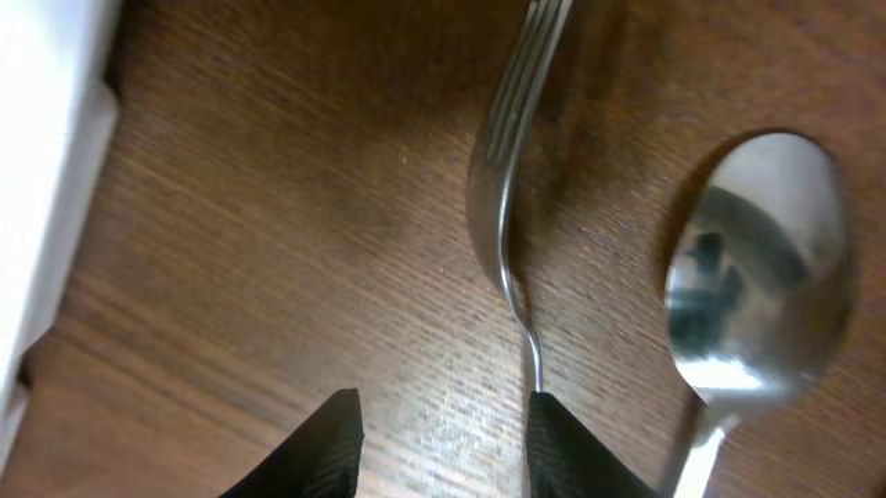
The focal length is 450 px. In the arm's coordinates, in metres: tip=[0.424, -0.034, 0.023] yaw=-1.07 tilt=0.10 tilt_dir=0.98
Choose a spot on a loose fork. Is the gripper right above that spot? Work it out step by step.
Loose fork: pixel (490, 202)
Spot straight below the gripper: (444, 333)
Gap right in the picture ≈ 0.012 m
Gap up in the picture ≈ 0.038 m
Picture right, in the arm's axes = (cos(yaw), sin(yaw)) = (cos(-1.07), sin(-1.07)) = (0.480, -0.877)
Picture up, in the arm's axes = (-sin(yaw), cos(yaw)) = (0.877, 0.480)
Move = gap right * picture right + gap up * picture up = 0.012 * (0.480, -0.877) + 0.038 * (0.877, 0.480) = (0.039, 0.008) m
New position = tip + move = (0.424, -0.034) + (0.039, 0.008) = (0.463, -0.026) m
Length of the move = sqrt(0.039^2 + 0.008^2) = 0.040 m
Lined up (within 0.02 m)? 0.040 >= 0.02, so no
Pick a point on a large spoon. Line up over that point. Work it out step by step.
Large spoon: pixel (755, 278)
Spot straight below the gripper: (444, 333)
Gap right in the picture ≈ 0.079 m
Gap up in the picture ≈ 0.019 m
Picture right, in the arm's axes = (cos(yaw), sin(yaw)) = (cos(-1.07), sin(-1.07)) = (0.480, -0.877)
Picture up, in the arm's axes = (-sin(yaw), cos(yaw)) = (0.877, 0.480)
Move = gap right * picture right + gap up * picture up = 0.079 * (0.480, -0.877) + 0.019 * (0.877, 0.480) = (0.055, -0.060) m
New position = tip + move = (0.424, -0.034) + (0.055, -0.060) = (0.479, -0.094) m
Length of the move = sqrt(0.055^2 + (-0.060)^2) = 0.081 m
Lined up before moving (within 0.02 m)? 0.081 >= 0.02, so no
